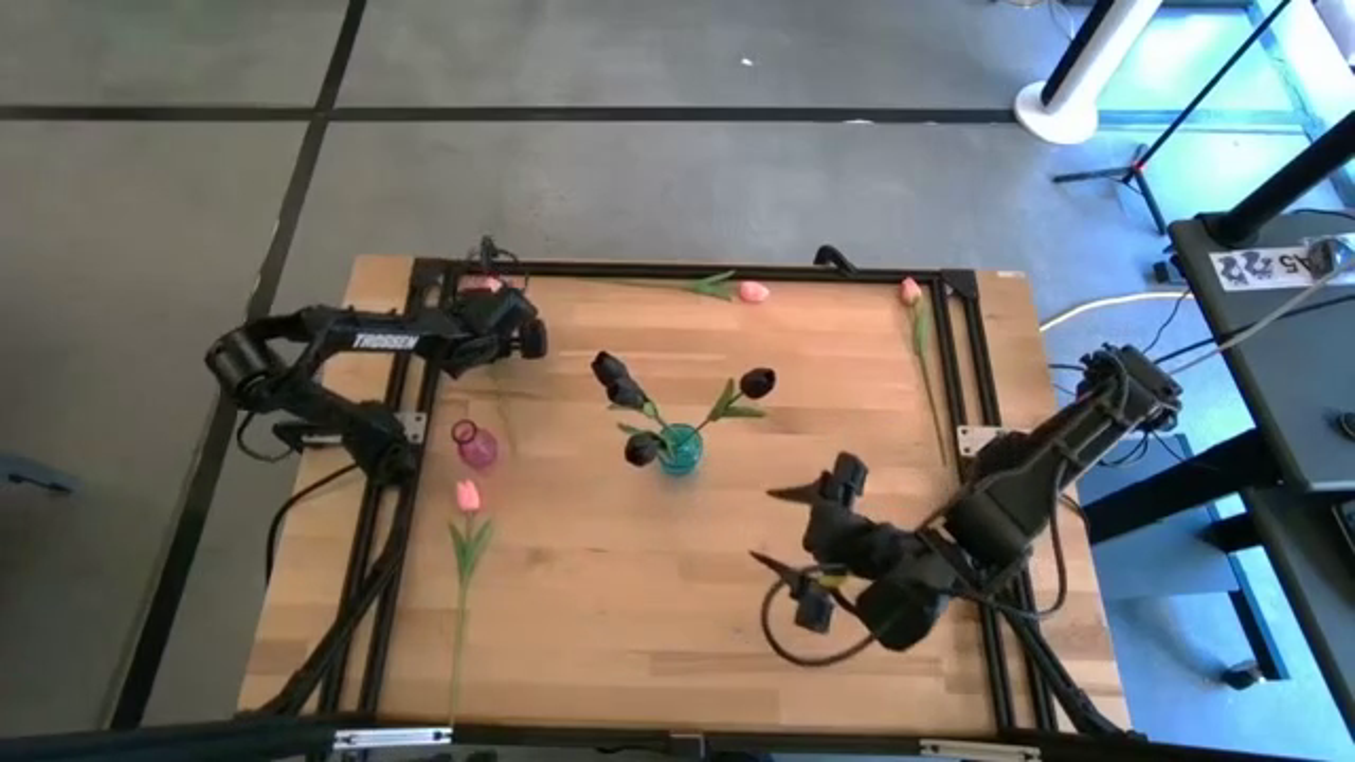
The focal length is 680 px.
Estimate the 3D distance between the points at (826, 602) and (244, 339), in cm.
65.4
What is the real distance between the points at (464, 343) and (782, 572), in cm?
50.0
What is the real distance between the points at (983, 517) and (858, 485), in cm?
13.8
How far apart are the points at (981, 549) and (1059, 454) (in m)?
0.116
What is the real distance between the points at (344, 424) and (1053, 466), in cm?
79.8
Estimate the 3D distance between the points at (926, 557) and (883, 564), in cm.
5.2
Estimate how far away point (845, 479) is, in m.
0.686
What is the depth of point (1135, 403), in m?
0.615
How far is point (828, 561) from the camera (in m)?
0.615
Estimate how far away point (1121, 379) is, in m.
0.623
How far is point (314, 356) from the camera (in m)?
0.719
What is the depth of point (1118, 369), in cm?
64.5
